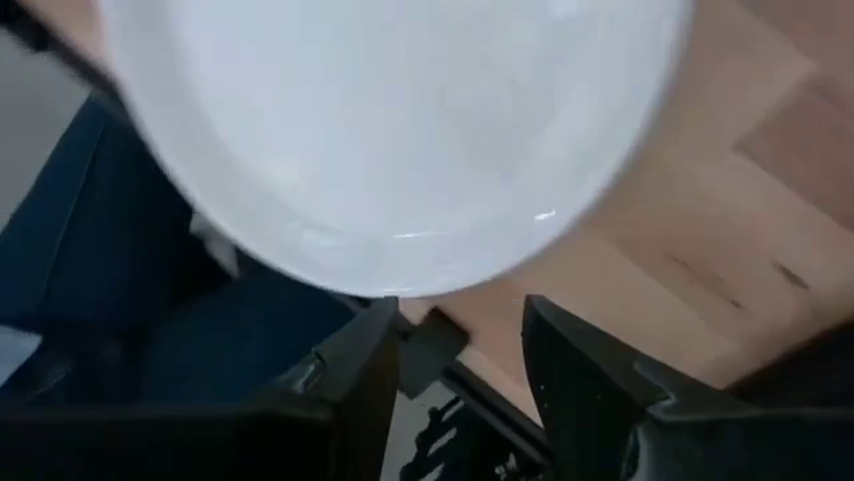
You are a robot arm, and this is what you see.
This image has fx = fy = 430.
Give the two-axis move, ignoring depth, that centers the gripper on the white plate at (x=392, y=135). (in centimeters) Just the number. Positive means right and up.
(-2.5, 3.2)
Looking down the gripper's axis, how far ahead of the tips is the white plate? (in centimeters) Just the number.
9.2
